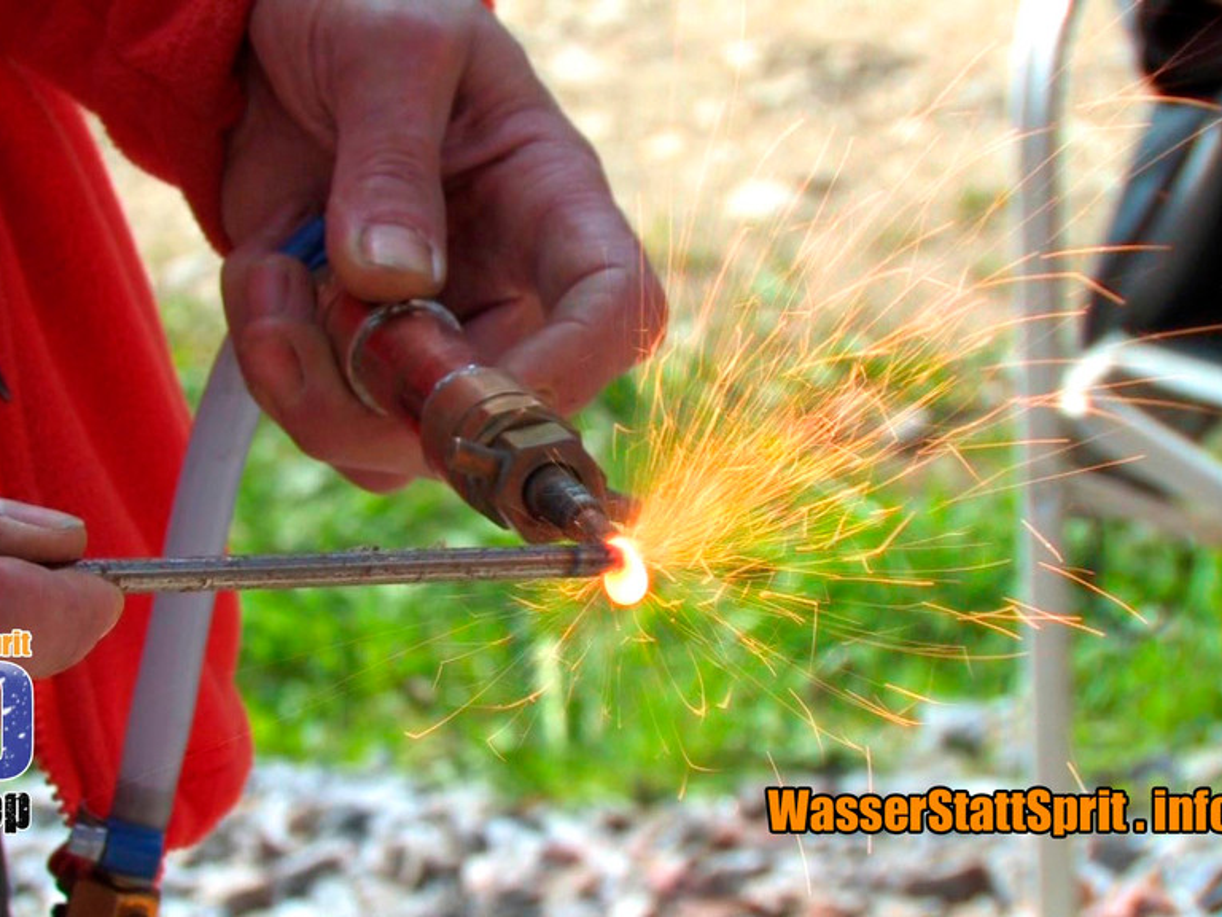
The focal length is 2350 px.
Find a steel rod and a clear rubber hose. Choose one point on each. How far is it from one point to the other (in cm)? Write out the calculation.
Steel rod: at (350, 569), depth ≈ 41.9 cm
Clear rubber hose: at (185, 610), depth ≈ 50.5 cm
Offset in the image plane ≈ 4.4 cm
Depth offset = 50.5 - 41.9 = 8.6 cm
Distance = √(offset in the image plane² + depth offset²) = √(4.4² + 8.6²) = 9.7 cm
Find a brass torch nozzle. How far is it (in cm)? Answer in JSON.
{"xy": [471, 419], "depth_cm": 46.0}
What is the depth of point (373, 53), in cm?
51.4
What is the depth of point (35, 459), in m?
0.515
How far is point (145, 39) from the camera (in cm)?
52.4
